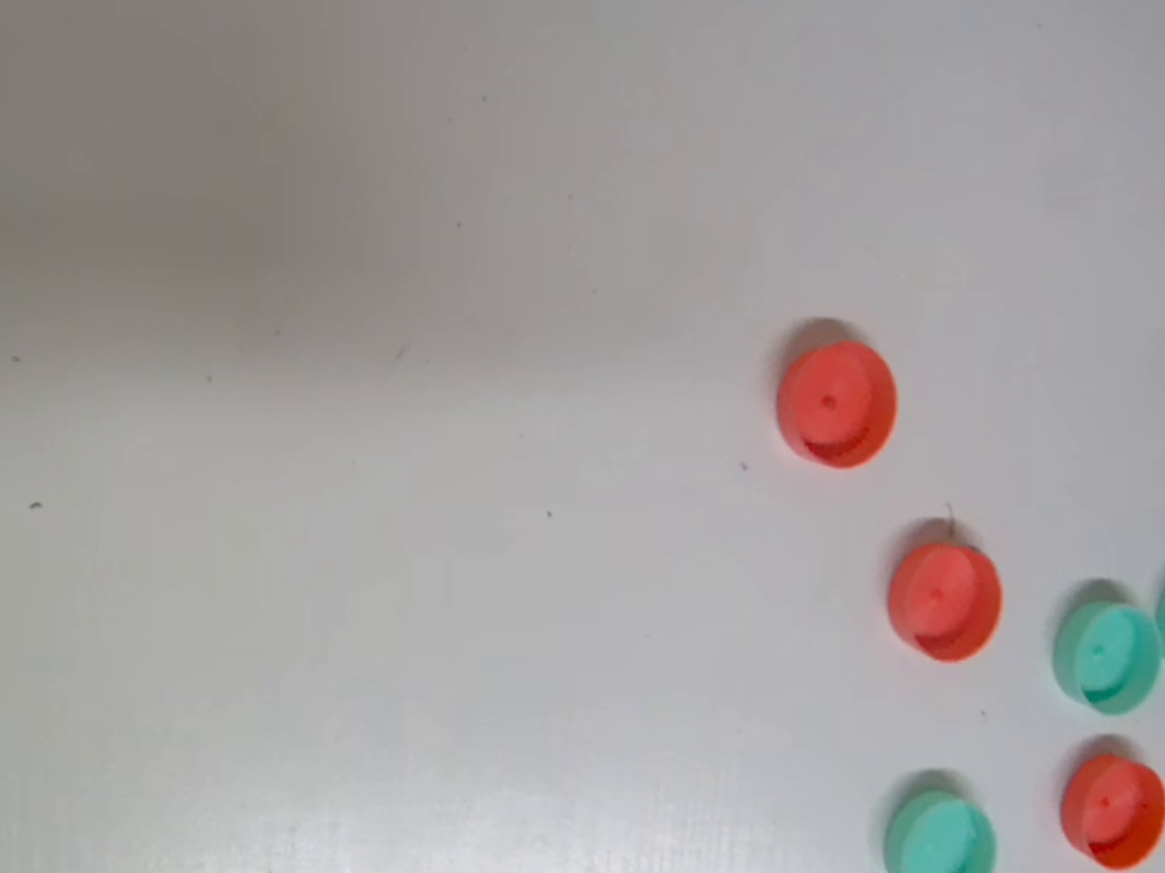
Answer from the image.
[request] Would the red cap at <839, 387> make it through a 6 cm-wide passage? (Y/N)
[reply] Y.
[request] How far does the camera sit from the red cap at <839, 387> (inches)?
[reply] Roughly 9.1 in from the viewpoint.
